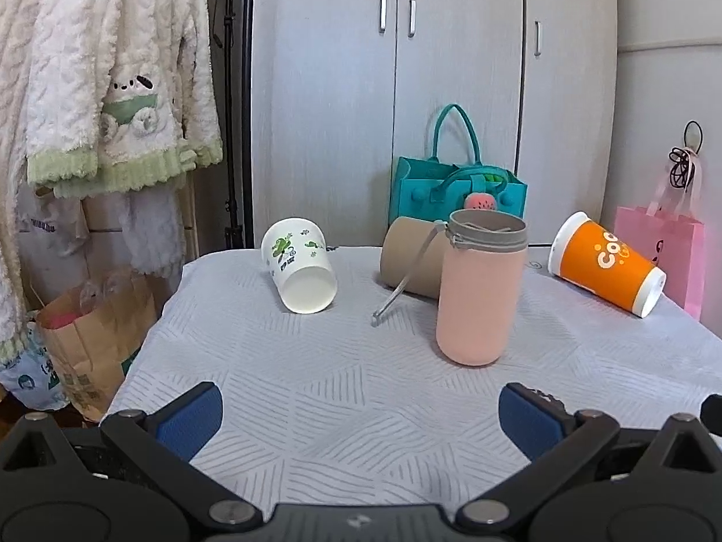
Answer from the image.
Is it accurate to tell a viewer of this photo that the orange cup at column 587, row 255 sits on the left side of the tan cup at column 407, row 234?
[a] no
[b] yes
a
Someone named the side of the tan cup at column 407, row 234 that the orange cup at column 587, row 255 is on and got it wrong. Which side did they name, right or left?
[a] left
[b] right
a
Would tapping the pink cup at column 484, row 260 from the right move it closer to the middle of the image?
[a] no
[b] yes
b
